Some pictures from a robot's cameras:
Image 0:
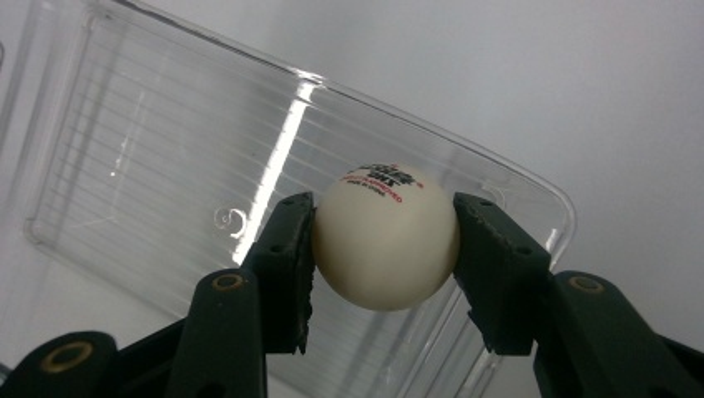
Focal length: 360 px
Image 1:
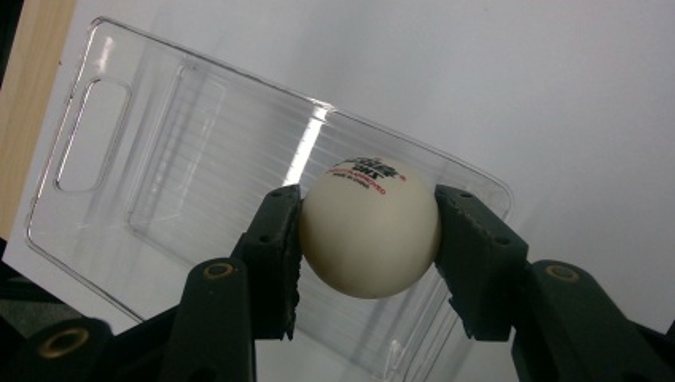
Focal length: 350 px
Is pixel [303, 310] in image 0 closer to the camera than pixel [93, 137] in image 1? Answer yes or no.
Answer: yes
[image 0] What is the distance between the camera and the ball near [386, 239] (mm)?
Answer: 72mm
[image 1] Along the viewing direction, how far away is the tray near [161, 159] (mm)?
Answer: 290mm
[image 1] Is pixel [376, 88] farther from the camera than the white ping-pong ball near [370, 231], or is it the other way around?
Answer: pixel [376, 88]
